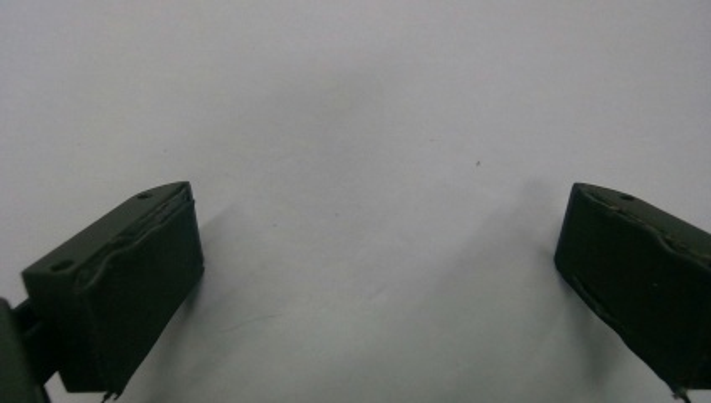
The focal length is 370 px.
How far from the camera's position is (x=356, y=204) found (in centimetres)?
10.1

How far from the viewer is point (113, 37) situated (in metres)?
0.125

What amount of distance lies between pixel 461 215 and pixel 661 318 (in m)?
0.048

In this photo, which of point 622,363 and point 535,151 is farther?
point 535,151

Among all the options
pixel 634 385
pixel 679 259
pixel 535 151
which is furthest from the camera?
pixel 535 151

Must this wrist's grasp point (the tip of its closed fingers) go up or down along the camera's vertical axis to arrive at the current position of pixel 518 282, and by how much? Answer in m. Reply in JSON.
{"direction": "down", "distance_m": 0.019}

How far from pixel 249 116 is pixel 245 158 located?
0.015 m

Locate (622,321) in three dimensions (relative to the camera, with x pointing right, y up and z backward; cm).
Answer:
(5.1, -2.3, -6.9)

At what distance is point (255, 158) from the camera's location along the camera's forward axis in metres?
0.106

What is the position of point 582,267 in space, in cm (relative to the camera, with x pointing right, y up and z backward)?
(4.9, -1.4, -7.8)

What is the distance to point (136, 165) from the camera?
0.105 m

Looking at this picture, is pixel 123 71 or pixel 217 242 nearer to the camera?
pixel 217 242

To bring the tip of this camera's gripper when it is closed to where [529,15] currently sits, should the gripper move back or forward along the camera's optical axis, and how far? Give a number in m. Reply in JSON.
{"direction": "forward", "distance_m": 0.020}

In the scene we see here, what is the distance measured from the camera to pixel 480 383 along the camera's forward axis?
0.275ft

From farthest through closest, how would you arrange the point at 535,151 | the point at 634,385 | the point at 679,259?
the point at 535,151, the point at 634,385, the point at 679,259

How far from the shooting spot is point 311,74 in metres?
0.119

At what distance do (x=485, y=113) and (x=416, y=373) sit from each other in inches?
3.09

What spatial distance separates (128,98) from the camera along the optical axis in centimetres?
11.5

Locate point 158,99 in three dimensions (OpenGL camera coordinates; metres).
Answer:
(-0.062, 0.032, -0.115)

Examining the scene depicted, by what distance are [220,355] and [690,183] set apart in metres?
0.137

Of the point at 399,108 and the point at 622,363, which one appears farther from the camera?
the point at 399,108

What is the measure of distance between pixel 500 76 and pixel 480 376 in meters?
0.092

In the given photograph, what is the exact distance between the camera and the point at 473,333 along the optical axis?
0.088 meters

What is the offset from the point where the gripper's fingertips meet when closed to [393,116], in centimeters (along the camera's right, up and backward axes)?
(0.2, 2.8, -0.1)

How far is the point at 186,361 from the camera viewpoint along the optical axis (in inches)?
3.35

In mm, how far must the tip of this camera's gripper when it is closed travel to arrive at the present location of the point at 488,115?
43

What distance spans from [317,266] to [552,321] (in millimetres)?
60
